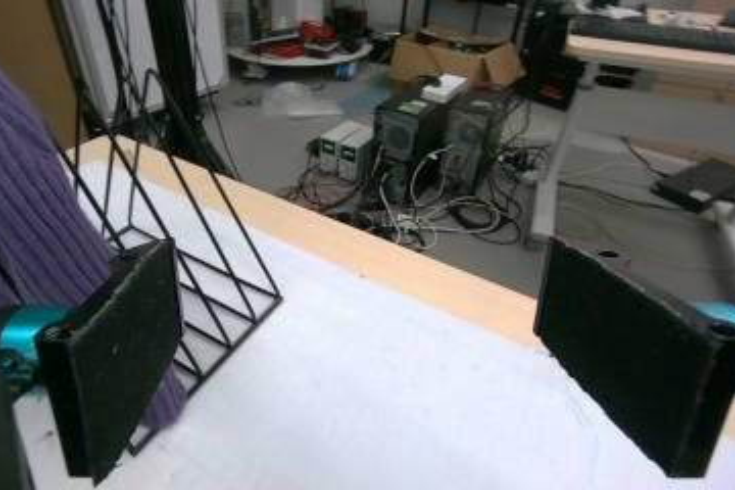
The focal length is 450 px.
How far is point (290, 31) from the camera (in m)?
2.758
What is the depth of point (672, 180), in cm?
176.6
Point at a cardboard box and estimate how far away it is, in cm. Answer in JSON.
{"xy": [425, 54], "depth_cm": 236.1}
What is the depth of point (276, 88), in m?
2.545
